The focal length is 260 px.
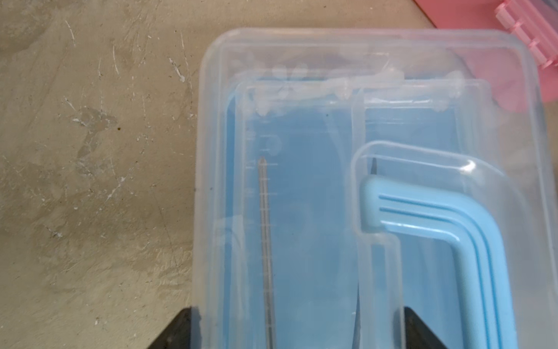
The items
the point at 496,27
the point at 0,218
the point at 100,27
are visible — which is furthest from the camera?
the point at 100,27

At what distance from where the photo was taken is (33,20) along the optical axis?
26.2 cm

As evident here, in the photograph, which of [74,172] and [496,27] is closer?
[496,27]

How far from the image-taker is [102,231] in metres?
0.225

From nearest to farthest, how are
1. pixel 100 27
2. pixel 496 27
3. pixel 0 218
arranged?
pixel 496 27 < pixel 0 218 < pixel 100 27

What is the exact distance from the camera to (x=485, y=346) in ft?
0.295

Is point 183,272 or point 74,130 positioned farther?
point 74,130

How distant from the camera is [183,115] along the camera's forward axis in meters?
0.239

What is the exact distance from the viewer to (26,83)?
0.825 feet

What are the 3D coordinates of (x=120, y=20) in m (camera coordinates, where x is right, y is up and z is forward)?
(-0.148, 0.136, 0.258)

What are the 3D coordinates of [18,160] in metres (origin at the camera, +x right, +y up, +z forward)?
(-0.222, 0.011, 0.239)

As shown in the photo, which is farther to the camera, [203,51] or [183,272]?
[203,51]

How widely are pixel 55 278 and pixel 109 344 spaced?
0.220 feet

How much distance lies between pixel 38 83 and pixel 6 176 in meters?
0.081

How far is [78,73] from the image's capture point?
0.823 feet

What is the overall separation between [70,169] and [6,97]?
89mm

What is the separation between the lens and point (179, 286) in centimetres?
21.4

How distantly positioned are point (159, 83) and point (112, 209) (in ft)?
0.367

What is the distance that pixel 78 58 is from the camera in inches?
9.98

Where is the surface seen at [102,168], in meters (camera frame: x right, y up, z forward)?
(-0.151, 0.005, 0.234)

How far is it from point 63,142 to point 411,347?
29.1 cm

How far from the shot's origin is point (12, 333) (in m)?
0.216
